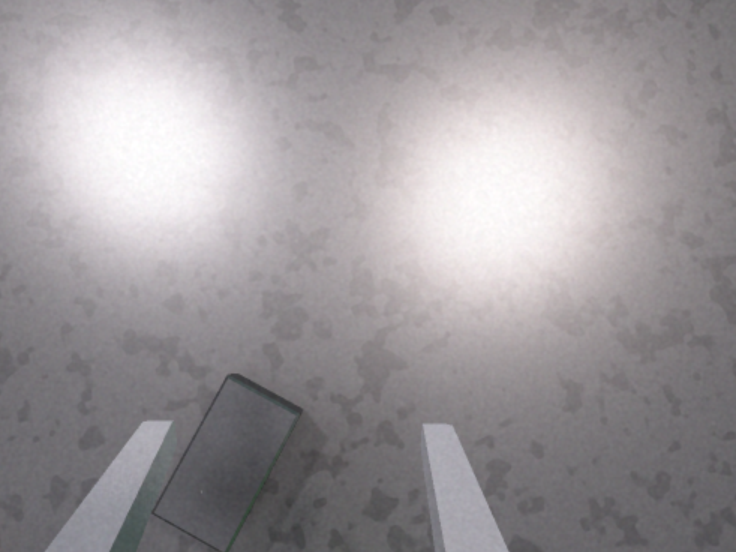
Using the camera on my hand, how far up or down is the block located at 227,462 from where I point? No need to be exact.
5 cm down
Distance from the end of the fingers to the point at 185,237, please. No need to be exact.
11 cm
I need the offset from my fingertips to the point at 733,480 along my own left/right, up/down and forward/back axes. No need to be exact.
13 cm to the right, 7 cm down and 7 cm forward
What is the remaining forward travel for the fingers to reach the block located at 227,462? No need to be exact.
5 cm
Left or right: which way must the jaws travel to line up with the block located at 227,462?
Left
